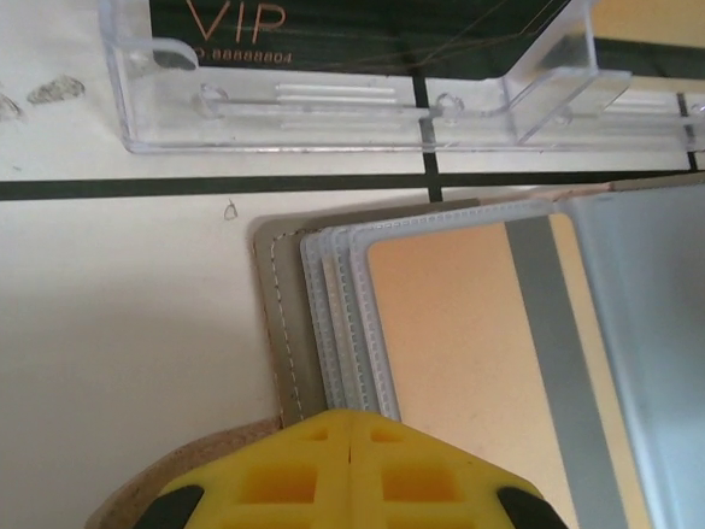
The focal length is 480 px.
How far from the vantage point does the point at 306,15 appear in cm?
9.6

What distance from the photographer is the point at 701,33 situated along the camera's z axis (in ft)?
0.421

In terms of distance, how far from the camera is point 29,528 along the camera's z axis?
0.083 m

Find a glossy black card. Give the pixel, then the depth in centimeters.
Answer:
[322,16], 9.7 centimeters

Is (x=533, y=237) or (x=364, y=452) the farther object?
(x=533, y=237)

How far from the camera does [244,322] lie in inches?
3.96

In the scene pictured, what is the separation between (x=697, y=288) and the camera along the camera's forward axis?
0.467ft

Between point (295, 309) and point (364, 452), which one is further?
point (295, 309)

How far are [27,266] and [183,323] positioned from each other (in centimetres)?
3.1

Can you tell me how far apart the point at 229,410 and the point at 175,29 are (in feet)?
0.252

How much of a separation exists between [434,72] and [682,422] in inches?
4.48

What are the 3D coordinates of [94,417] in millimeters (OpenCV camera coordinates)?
(-49, 29, 88)

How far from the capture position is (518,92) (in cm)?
13.5

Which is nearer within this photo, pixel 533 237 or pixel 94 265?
pixel 94 265

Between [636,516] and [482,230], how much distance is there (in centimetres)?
7.7

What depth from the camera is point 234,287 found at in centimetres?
10.1

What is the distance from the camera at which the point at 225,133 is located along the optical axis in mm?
105

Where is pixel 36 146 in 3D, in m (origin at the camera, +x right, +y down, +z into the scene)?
(-0.062, -0.023, 0.092)
